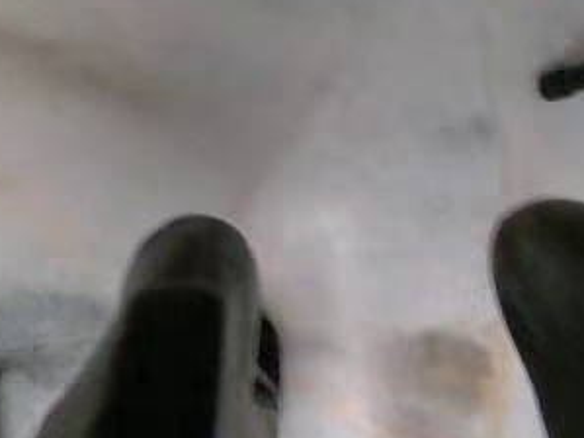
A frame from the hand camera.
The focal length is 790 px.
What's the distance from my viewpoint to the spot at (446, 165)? 633 millimeters.
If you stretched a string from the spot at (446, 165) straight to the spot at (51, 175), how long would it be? 318 millimeters.
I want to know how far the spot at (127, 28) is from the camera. 638 millimeters.
